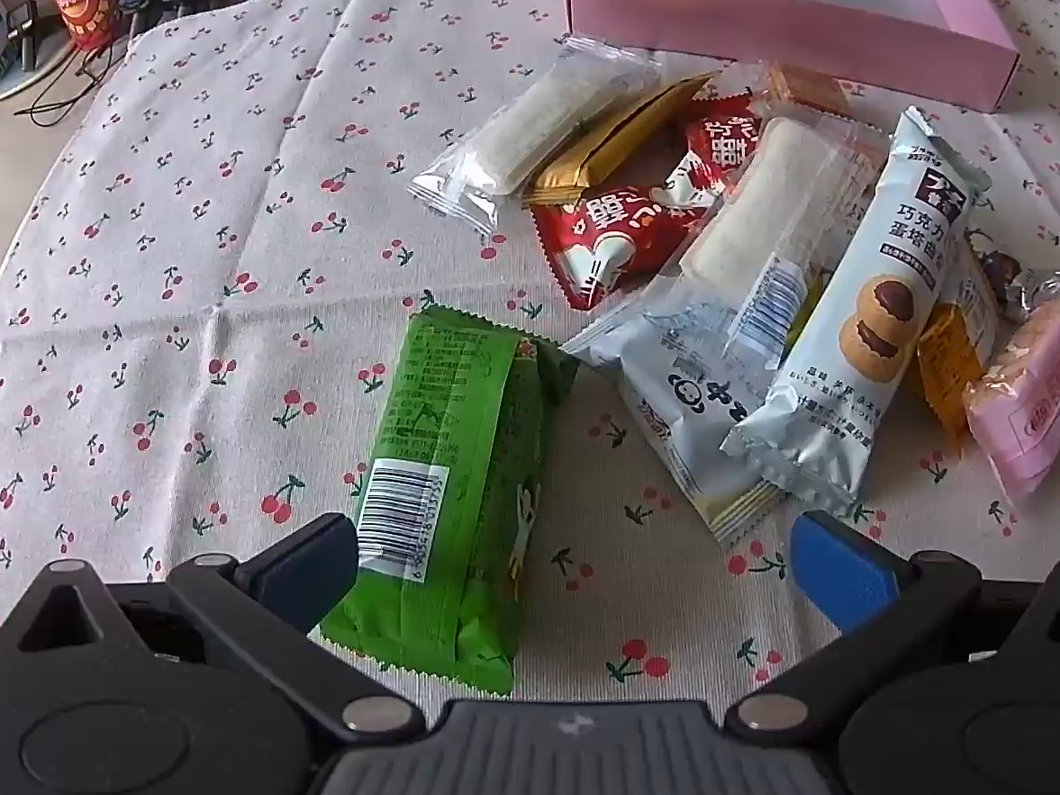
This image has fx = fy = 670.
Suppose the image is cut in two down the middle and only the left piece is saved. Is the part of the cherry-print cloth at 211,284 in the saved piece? yes
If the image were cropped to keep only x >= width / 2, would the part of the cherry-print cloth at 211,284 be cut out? yes
